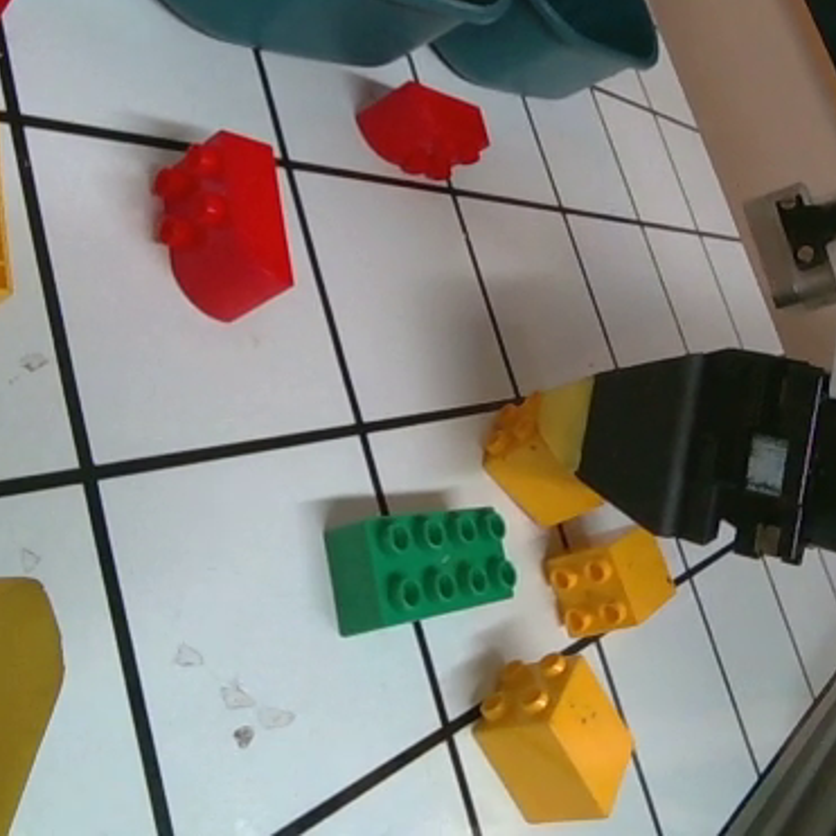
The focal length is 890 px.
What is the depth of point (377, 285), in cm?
33.8
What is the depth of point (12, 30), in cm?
25.2
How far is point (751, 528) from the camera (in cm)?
29.1
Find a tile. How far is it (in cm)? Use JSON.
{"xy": [174, 379], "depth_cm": 25.2}
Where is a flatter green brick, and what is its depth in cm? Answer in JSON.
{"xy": [413, 566], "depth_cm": 27.2}
